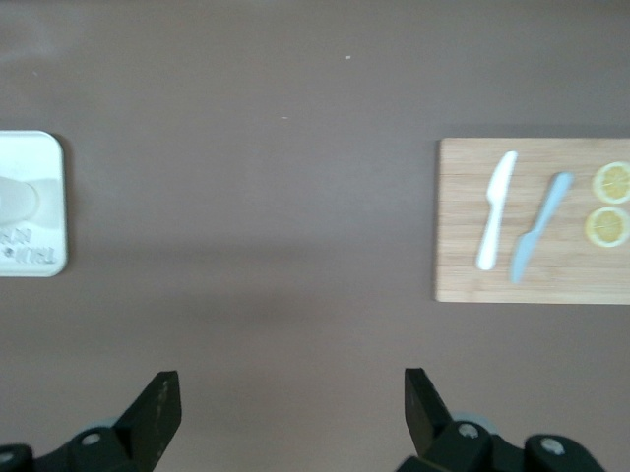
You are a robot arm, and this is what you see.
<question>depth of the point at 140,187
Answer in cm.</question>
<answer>57.6 centimeters</answer>
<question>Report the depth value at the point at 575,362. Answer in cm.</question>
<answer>56.7 centimeters</answer>
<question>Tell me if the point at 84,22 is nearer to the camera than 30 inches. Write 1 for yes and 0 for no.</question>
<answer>1</answer>
